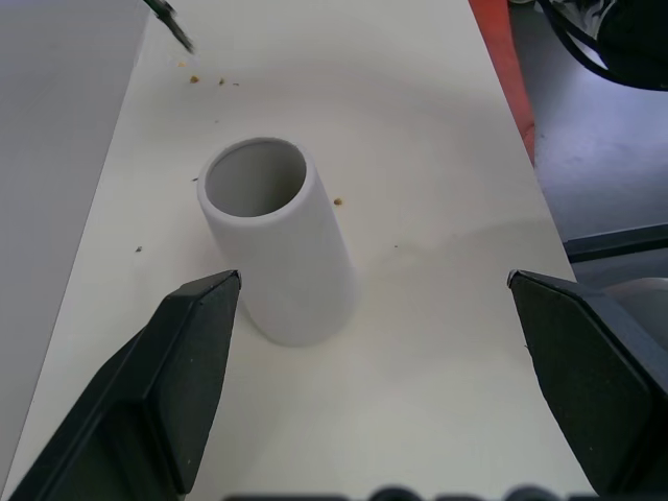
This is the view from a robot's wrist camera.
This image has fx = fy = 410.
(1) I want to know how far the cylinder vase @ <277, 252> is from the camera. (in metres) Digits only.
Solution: 0.204
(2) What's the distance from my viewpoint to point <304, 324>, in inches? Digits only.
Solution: 10.5
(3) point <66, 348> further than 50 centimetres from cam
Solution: No
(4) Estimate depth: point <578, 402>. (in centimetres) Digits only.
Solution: 7.7
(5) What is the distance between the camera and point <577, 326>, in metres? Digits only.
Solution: 0.075
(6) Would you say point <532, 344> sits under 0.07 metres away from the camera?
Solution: No
